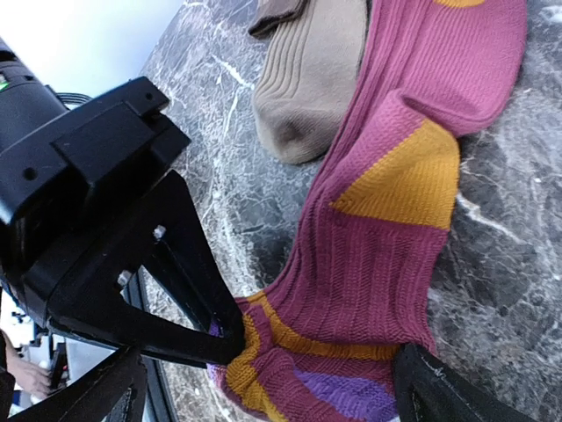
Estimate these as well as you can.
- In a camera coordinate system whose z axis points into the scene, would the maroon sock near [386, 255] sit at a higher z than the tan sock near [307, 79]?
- No
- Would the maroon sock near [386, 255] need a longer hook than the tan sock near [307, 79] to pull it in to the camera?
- No
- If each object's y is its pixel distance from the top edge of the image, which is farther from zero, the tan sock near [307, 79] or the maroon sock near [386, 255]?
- The maroon sock
